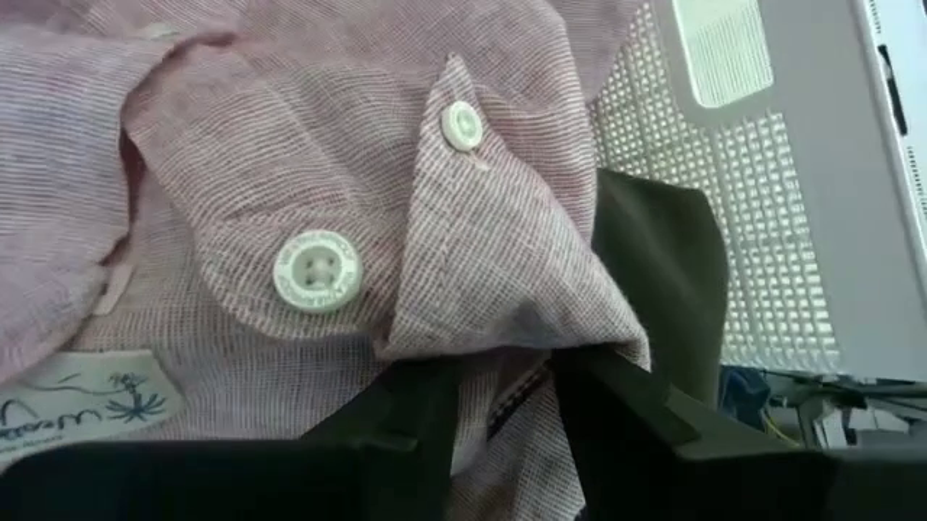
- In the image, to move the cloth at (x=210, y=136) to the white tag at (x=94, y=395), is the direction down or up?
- Down
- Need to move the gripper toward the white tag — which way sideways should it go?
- Left
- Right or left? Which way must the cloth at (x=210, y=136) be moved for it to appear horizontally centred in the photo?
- Right
